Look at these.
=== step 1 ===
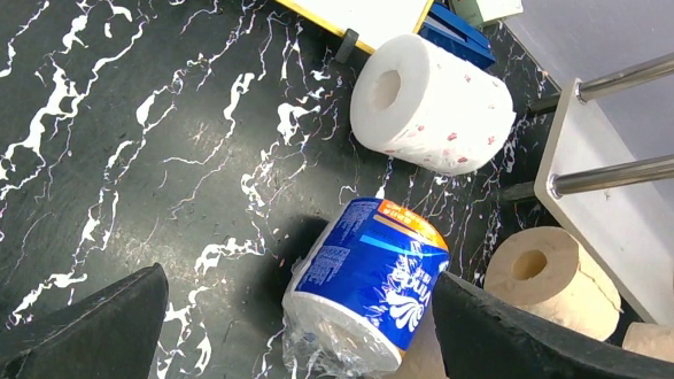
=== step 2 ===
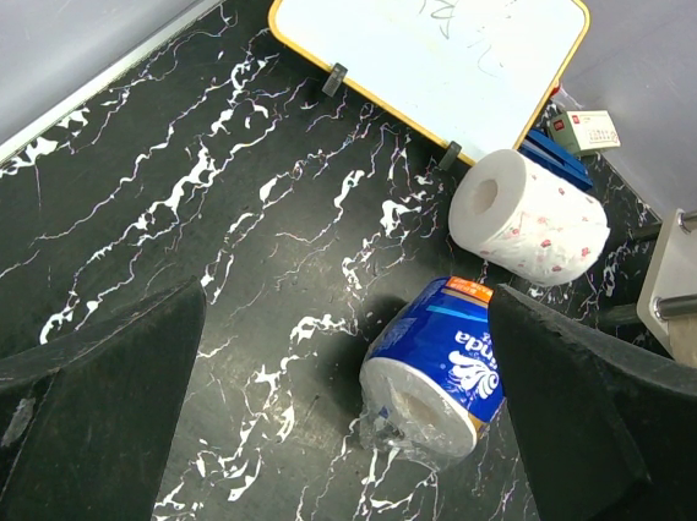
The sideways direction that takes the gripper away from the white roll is left.
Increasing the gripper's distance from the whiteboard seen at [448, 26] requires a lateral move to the left.
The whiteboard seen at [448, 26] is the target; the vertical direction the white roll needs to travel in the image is up.
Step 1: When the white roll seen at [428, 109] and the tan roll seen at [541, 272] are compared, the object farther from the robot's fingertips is the tan roll.
